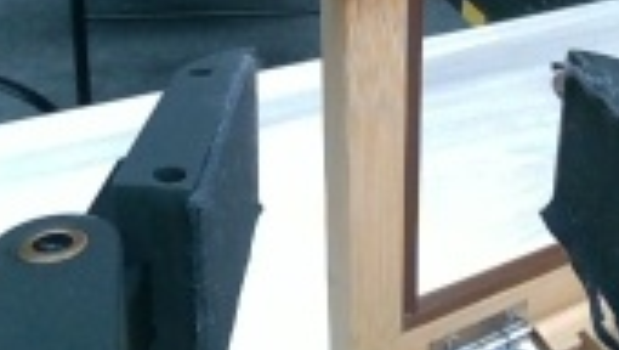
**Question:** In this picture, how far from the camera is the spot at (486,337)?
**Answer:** 24.8 cm

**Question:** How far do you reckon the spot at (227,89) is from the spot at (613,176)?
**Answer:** 4.7 cm

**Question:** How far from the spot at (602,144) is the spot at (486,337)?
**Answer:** 16.5 cm

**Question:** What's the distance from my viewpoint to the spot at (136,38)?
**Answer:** 151.9 cm

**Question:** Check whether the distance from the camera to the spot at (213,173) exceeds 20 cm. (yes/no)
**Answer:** no

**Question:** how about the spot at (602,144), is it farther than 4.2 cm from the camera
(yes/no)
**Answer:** yes

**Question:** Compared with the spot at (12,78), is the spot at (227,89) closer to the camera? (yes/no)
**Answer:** yes

